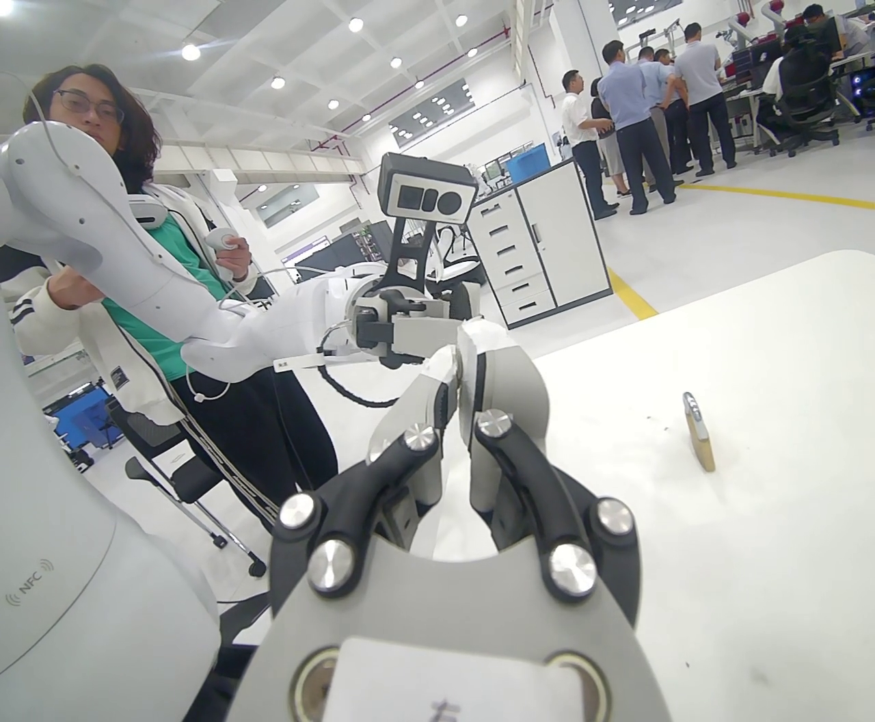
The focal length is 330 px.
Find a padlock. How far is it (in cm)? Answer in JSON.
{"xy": [699, 431], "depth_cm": 25.9}
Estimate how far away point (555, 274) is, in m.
2.163
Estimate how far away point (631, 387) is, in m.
0.390
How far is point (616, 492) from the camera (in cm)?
28.7
